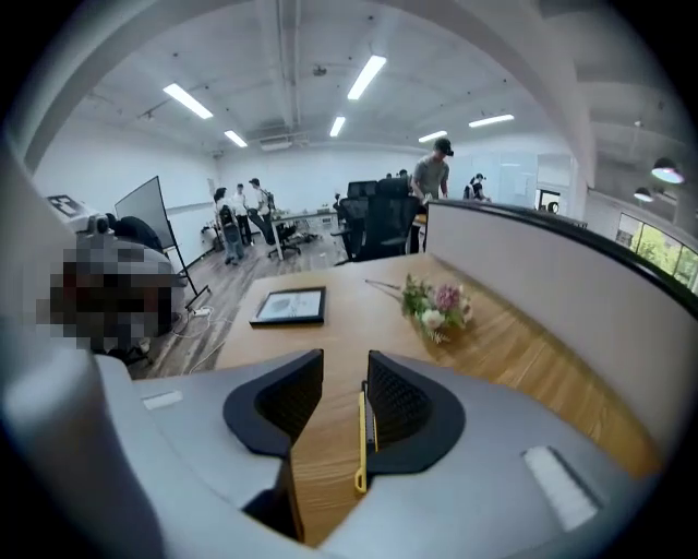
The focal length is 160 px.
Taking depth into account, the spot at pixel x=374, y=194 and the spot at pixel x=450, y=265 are 44.7 in apart.
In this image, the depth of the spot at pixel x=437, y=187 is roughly 74.9 in.
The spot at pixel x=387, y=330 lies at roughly 14.7 in from the camera.
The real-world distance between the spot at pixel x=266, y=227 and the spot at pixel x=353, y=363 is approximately 132.8 in.
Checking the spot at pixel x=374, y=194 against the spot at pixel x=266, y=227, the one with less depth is the spot at pixel x=374, y=194.
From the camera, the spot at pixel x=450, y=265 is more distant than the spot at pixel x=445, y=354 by 13.6 in.
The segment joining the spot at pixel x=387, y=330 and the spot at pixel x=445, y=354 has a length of 5.4 in.
